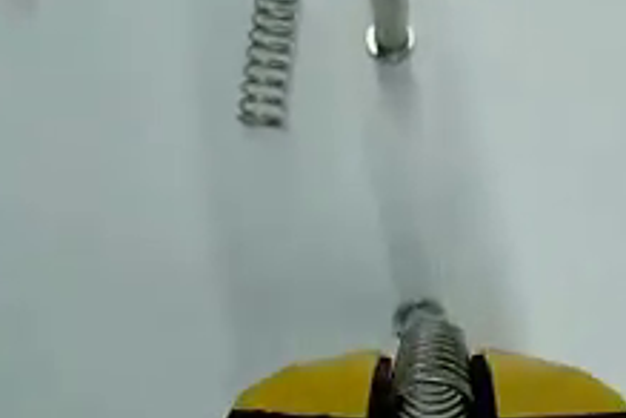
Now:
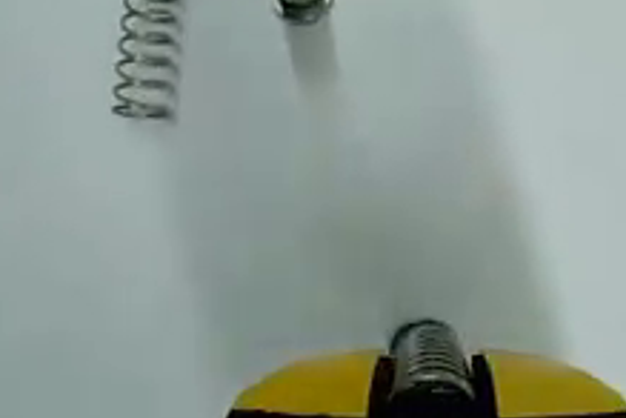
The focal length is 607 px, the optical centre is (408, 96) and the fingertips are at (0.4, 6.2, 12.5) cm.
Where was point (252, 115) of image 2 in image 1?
[348, 134]
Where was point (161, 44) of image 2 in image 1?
[279, 69]
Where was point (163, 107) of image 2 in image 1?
[278, 119]
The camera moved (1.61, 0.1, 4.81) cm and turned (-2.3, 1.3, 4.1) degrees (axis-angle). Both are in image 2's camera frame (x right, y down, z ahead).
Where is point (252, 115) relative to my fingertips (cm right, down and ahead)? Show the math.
Same point in image 1: (348, 134)
Lens distortion: small
Without the rotation = (348, 134) rotated by (2.3, -1.3, -4.1) degrees = (336, 114)
Shift in x = 336 - 252 = 84 px
Pixels from centre = 336 - 408 = -72 px
Depth = (focal length · move right - pixels from centre · move ahead) / shift = (607 · 1.61 - (-72) · 4.81) / 84 = (977.27 - (-346.32)) / 84 = 1323.59 / 84 = 15.8 cm
Right of the camera = (x - centre x) · depth / focal length = (252 - 408) · 15.8 / 607 = -4.1 cm
Down from the camera = (y - centre y) · depth / focal length = (115 - 96) · 15.8 / 607 = 0.5 cm
Offset = (right, down, depth) - fingertips = (-4.1, 0.5, 15.8) - (0.4, 6.2, 12.5) = (-4.5, -5.7, 3.3) cm
Between the fingers? no
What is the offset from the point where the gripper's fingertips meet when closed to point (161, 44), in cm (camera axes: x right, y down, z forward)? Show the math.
Same point in image 1: (279, 69)
Lens distortion: too large to triangulate
Estimated depth ≈ 15.7 cm
Right of the camera ≈ -6.8 cm
Down from the camera ≈ -1.4 cm
Offset = (right, down, depth) - fingertips = (-6.8, -1.4, 15.7) - (0.4, 6.2, 12.5) = (-7.2, -7.6, 3.2) cm
Between the fingers? no
